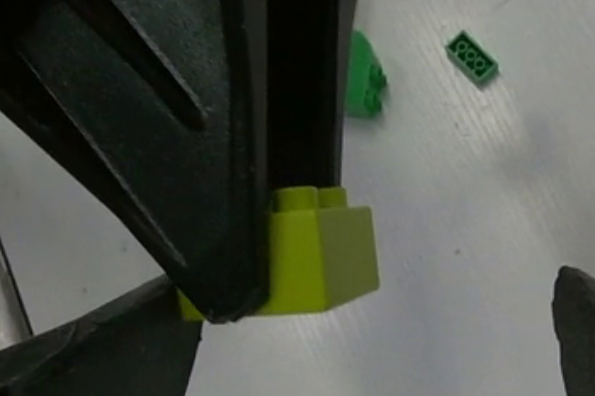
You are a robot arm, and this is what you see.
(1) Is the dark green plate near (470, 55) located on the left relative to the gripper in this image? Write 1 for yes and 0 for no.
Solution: 0
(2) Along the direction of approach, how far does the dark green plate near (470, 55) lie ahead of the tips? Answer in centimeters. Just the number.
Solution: 25.2
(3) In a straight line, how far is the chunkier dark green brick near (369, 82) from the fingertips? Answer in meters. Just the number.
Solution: 0.271
